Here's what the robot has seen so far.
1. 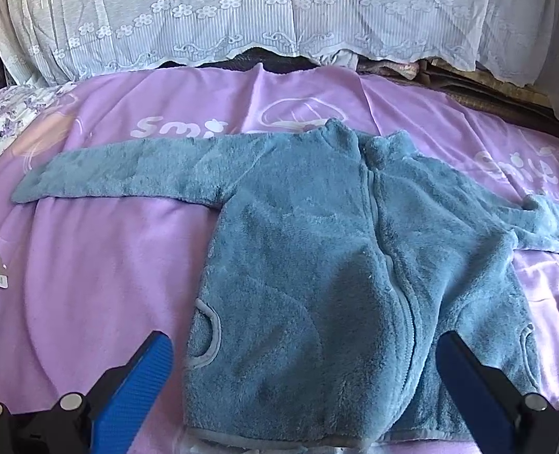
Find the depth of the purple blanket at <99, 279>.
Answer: ~25.8 cm
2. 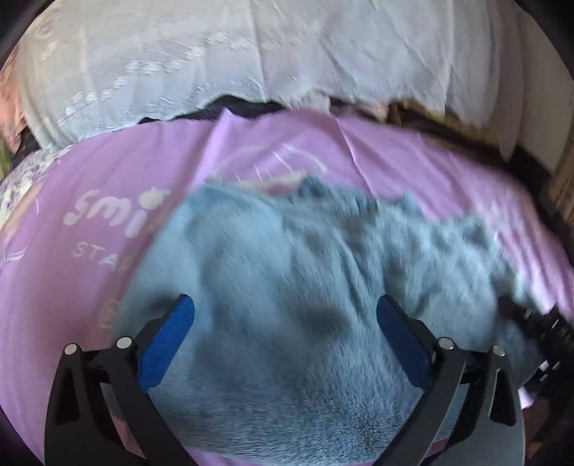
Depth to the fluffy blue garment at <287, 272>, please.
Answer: ~14.5 cm
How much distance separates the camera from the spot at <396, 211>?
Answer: ~20.3 cm
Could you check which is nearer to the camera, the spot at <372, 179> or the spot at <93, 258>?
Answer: The spot at <93, 258>
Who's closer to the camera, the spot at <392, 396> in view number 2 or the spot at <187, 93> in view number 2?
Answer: The spot at <392, 396> in view number 2
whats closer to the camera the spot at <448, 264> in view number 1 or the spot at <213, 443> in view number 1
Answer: The spot at <213, 443> in view number 1
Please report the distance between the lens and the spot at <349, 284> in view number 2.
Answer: ~13.8 cm
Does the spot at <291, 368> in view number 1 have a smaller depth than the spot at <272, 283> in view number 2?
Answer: No
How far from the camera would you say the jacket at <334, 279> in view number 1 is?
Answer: ~27.1 cm
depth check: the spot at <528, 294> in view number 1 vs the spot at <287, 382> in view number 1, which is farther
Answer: The spot at <528, 294> in view number 1
